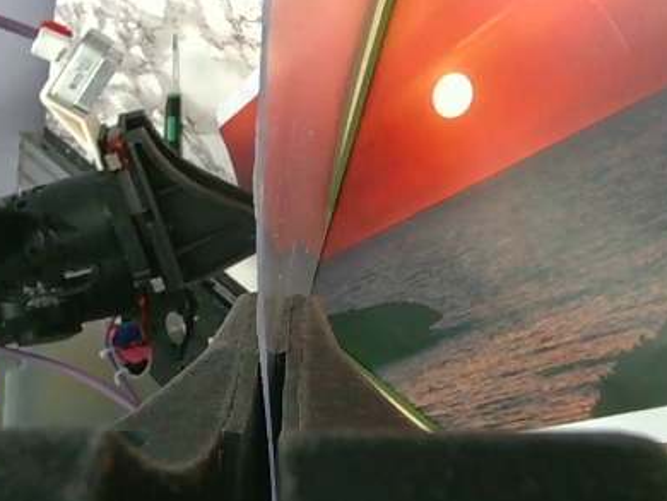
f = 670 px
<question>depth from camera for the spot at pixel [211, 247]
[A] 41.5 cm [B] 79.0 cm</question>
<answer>A</answer>
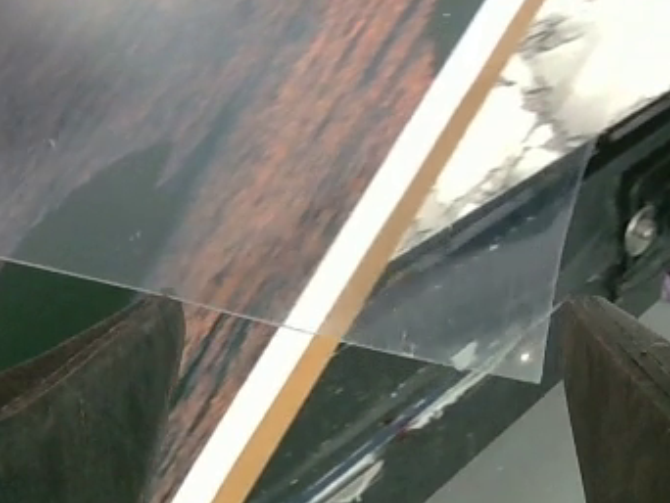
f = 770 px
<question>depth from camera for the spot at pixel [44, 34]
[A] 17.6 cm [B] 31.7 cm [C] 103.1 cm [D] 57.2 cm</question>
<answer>A</answer>
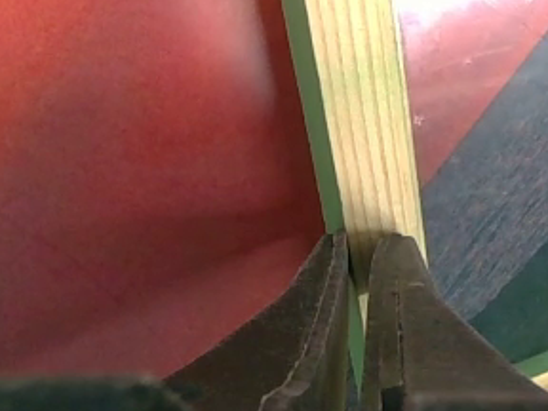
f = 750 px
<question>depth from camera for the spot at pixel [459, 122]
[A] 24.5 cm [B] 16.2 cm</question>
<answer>B</answer>
